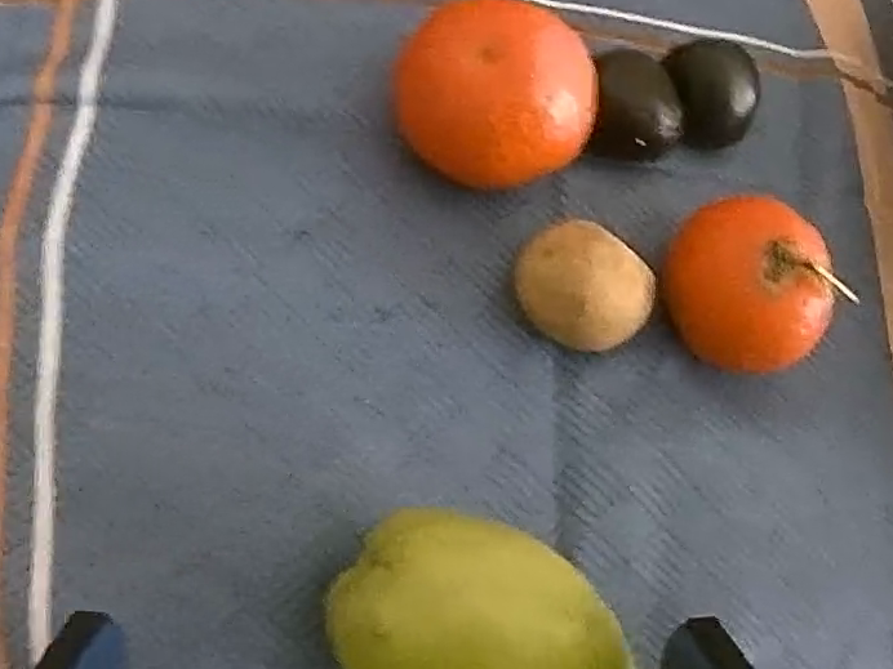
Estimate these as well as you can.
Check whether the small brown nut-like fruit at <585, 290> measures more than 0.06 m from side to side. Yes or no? No
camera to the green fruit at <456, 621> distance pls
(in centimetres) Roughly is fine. 13
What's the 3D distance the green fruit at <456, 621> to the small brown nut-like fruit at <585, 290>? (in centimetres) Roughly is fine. 8
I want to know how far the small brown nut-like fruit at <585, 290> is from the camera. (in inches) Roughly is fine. 7
